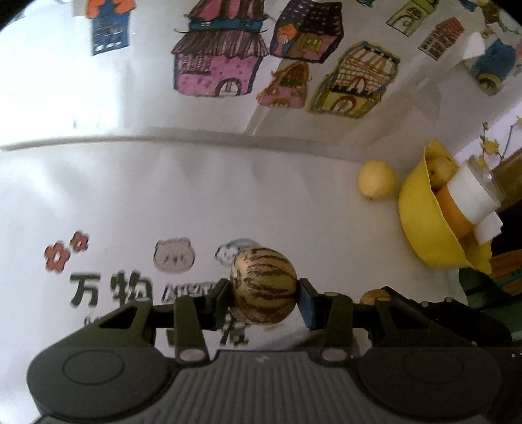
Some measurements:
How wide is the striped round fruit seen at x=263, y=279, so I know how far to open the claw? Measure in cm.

3.8 cm

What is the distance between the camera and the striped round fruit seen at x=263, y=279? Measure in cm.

13.2 cm

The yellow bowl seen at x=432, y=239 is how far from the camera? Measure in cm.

26.3 cm

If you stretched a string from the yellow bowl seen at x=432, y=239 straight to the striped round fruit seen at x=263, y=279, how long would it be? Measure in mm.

258 mm

